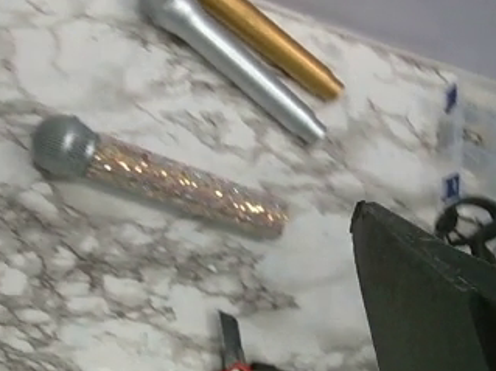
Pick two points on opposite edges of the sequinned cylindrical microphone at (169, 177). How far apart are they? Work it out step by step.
Real size ≈ 23.4 cm
Endpoints: (33, 137), (286, 213)
Size in the image = √((286 − 33)² + (213 − 137)²) = 264 px
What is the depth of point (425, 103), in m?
0.73
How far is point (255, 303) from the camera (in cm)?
54.5
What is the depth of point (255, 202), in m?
0.55
